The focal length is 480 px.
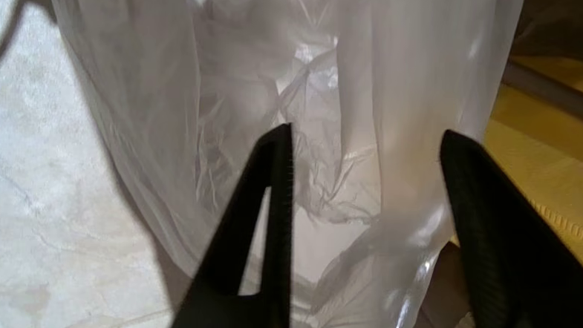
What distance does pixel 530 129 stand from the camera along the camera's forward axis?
347mm

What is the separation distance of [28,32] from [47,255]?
7.46 inches

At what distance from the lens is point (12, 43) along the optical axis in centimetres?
33.9

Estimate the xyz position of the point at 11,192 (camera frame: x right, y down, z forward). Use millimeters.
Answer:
(-214, 22, 389)

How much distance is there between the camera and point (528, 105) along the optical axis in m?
0.368

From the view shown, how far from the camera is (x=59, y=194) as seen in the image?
40.3 centimetres

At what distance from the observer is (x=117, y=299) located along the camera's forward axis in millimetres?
472

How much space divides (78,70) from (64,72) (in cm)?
1.4

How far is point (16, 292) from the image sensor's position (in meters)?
0.430

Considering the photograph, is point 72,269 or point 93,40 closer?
point 93,40

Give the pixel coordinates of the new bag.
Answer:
[230,44]

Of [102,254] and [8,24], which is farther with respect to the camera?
[102,254]

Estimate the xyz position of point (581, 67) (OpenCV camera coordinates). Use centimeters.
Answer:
(26.0, -8.7, 40.6)

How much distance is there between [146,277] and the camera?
471 mm

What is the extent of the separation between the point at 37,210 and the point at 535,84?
0.414 meters

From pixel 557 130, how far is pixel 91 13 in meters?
0.321

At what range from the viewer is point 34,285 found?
433 millimetres
